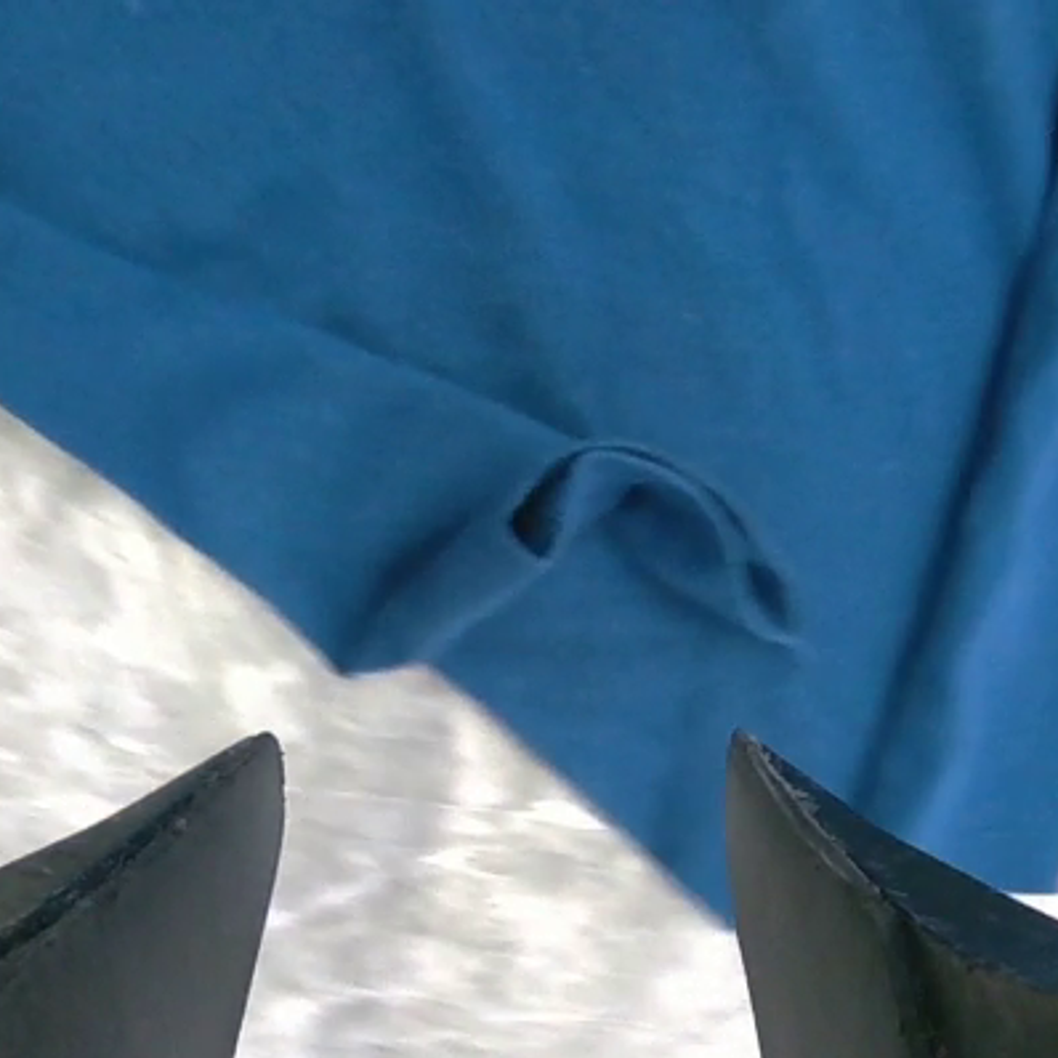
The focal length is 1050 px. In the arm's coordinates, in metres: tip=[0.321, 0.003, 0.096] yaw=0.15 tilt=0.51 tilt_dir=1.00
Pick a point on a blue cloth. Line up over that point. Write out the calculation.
Blue cloth: at (676, 370)
Where the gripper would land: (380, 554)
Offset right in the image ≈ 0.067 m
Offset up in the image ≈ 0.029 m
Image right, in the arm's axes = (cos(yaw), sin(yaw)) = (cos(0.15), sin(0.15)) = (0.989, 0.149)
Image up, in the arm's axes = (-sin(yaw), cos(yaw)) = (-0.149, 0.989)
Move = offset right × image right + offset up × image up = 0.067 × (0.989, 0.149) + 0.029 × (-0.149, 0.989) = (0.062, 0.039) m
New position = tip + move = (0.321, 0.003) + (0.062, 0.039) = (0.383, 0.042) m
Distance to move = √(0.062² + 0.039²) = 0.073 m
Already lined up (within 0.02 m)? 0.073 ≥ 0.02, so no
